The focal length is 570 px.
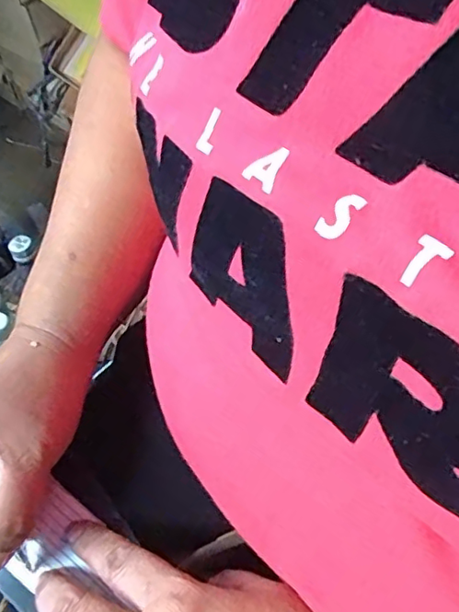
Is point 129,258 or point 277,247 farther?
point 129,258

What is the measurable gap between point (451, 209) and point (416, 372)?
0.038m

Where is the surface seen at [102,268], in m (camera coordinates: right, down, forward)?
(-0.066, -0.020, 0.298)

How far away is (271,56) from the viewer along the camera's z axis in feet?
0.513

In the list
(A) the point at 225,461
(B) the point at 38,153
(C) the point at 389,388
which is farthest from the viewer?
(B) the point at 38,153

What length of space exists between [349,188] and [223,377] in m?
0.097

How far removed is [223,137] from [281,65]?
2.4cm

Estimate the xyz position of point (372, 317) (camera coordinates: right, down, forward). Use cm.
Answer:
(3.4, 0.3, 14.0)

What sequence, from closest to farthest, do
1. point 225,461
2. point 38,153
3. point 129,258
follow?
point 225,461
point 129,258
point 38,153

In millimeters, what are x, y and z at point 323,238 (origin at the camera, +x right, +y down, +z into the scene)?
(23, -16, 141)

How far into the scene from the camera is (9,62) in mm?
1155

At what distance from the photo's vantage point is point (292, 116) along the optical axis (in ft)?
0.493

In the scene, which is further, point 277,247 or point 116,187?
point 116,187

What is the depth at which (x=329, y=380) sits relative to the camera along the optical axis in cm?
16.2

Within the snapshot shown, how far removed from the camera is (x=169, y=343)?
0.257 m

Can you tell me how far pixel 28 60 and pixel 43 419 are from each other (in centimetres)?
112.2

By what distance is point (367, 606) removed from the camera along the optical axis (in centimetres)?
20.0

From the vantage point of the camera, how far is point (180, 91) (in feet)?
0.585

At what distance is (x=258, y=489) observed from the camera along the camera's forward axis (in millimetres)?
217

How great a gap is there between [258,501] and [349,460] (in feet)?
0.215

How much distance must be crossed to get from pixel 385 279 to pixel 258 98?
6.3 centimetres

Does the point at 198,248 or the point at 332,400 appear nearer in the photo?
the point at 332,400

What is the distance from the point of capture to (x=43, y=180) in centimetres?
108.7
